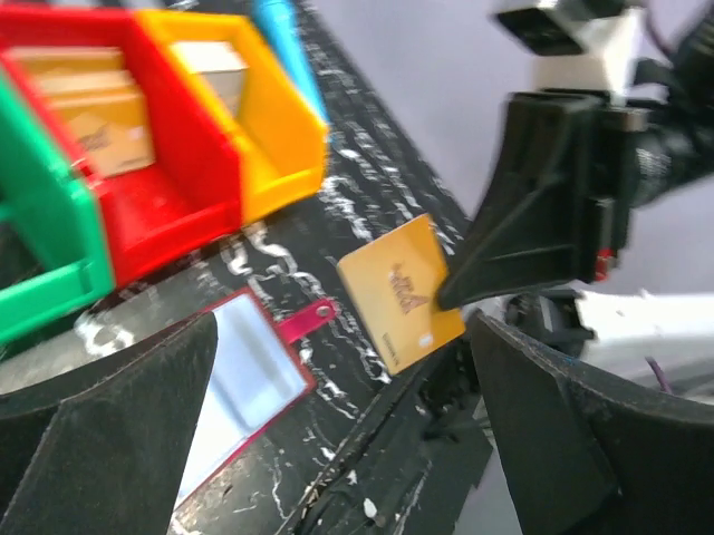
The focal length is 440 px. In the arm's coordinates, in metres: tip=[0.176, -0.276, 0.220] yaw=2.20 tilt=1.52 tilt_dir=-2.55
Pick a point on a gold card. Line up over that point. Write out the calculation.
Gold card: at (393, 278)
Spot straight below the gripper: (143, 445)
Gap right in the image ~ 0.058 m
Gap up in the image ~ 0.063 m
Image right, in the arm's axes = (cos(yaw), sin(yaw)) = (cos(2.20), sin(2.20)) = (-0.589, 0.808)
Image up, in the arm's axes = (-sin(yaw), cos(yaw)) = (-0.808, -0.589)
Move = gap right * image right + gap up * image up = 0.058 * (-0.589, 0.808) + 0.063 * (-0.808, -0.589) = (-0.085, 0.010) m
Goal = tip + move = (0.176, -0.276) + (-0.085, 0.010) = (0.091, -0.266) m
Length of the move = sqrt((-0.085)**2 + 0.010**2) = 0.086 m
Lined up before the move (within 0.02 m)? 0.086 >= 0.02, so no
